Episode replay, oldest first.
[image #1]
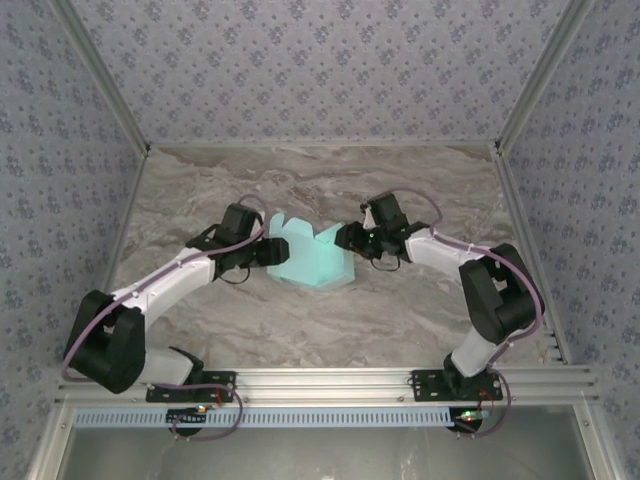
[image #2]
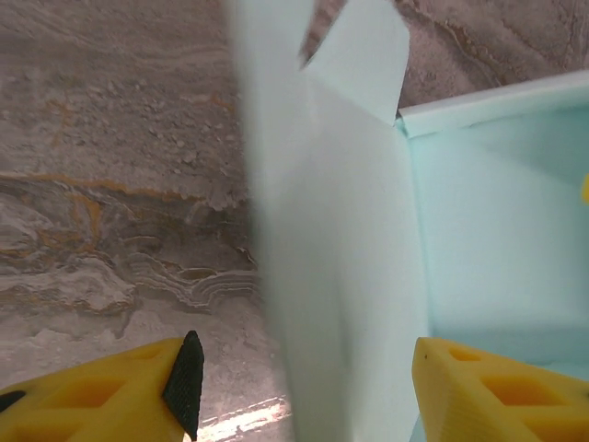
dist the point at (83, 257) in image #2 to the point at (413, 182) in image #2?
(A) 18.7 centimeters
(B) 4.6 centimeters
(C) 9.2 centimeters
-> A
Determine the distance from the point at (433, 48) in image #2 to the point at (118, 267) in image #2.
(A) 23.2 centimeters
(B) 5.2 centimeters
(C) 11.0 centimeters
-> A
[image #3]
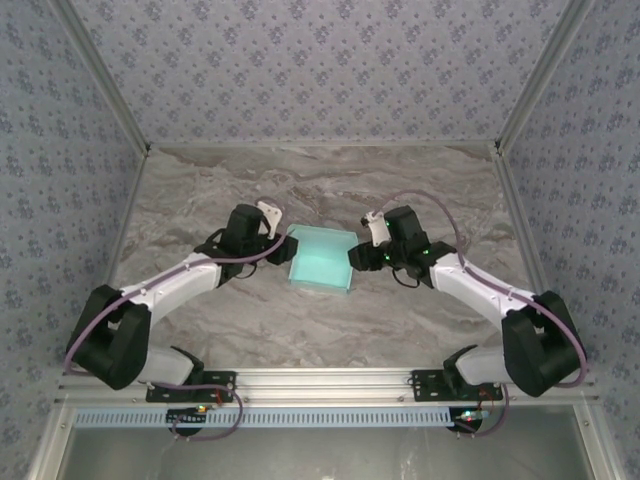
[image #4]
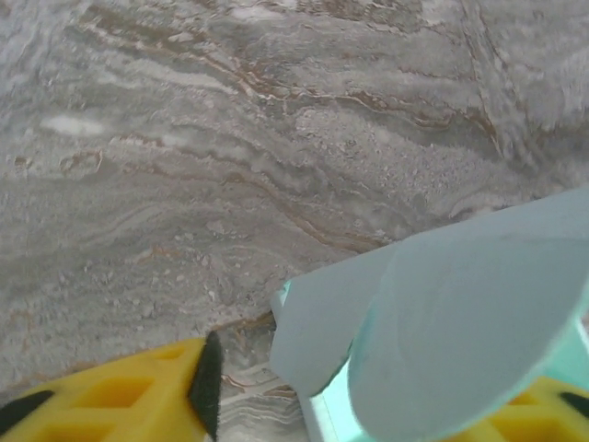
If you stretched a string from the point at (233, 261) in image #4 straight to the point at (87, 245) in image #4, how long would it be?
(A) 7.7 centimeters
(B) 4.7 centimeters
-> A
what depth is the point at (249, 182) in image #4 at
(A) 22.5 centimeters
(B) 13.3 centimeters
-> A
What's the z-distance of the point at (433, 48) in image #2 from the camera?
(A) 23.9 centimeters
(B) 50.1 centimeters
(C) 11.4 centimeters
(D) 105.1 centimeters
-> A
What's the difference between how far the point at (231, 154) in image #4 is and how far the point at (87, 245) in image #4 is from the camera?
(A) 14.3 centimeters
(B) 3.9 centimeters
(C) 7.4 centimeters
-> B
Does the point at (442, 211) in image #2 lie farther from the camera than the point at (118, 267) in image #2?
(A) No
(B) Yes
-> B
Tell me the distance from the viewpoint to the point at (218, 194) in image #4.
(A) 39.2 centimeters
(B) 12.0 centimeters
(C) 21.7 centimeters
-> C
